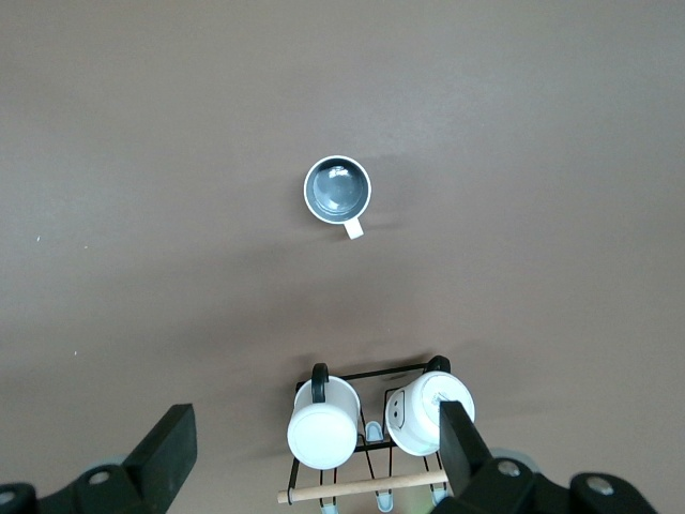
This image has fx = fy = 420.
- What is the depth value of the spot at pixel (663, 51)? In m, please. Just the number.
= 0.559
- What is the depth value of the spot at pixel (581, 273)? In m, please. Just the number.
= 0.622
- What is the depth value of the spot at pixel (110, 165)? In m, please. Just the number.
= 0.598
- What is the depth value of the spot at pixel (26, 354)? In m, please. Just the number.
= 0.660
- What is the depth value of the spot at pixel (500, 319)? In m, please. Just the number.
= 0.639
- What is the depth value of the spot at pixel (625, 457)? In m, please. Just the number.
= 0.684
